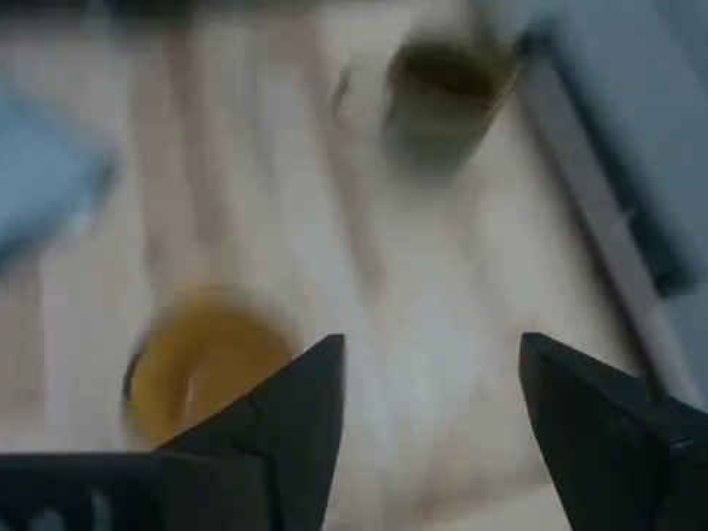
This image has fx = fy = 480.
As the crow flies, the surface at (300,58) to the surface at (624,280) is 17 in.
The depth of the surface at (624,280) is 18 in.
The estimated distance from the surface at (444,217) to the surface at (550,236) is 4 in.
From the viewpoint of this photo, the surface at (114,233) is 18 in away.
